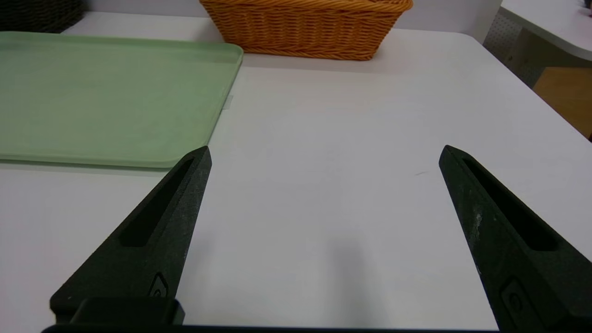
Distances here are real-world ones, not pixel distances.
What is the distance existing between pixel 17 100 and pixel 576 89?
2383 mm

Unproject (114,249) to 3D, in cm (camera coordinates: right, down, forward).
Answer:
(-4.3, 1.9, 7.0)

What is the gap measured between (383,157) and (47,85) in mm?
398

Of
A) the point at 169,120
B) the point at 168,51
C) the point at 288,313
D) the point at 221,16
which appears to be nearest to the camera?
the point at 288,313

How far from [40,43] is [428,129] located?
0.557 metres

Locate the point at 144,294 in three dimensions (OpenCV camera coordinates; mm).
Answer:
(-34, 28, 67)

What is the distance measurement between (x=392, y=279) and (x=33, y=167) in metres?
0.305

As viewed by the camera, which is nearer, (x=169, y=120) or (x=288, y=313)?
(x=288, y=313)

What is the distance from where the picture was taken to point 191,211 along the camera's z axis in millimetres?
99

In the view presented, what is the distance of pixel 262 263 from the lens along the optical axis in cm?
20.1

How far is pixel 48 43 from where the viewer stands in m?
0.444

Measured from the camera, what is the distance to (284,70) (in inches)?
16.36

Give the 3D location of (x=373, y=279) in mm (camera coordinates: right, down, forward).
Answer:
(49, 72, 196)

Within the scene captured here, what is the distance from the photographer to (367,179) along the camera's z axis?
265mm

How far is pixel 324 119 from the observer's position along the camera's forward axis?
33.2 centimetres

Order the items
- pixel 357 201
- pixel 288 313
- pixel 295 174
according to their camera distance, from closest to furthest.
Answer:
pixel 288 313
pixel 357 201
pixel 295 174

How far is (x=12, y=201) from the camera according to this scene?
0.752ft

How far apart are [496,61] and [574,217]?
1.090 ft

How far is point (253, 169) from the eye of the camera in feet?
0.878

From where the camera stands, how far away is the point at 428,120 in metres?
0.342

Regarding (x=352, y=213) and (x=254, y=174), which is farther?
(x=254, y=174)

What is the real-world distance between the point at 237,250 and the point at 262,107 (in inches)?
7.32

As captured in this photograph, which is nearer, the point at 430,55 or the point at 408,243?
the point at 408,243
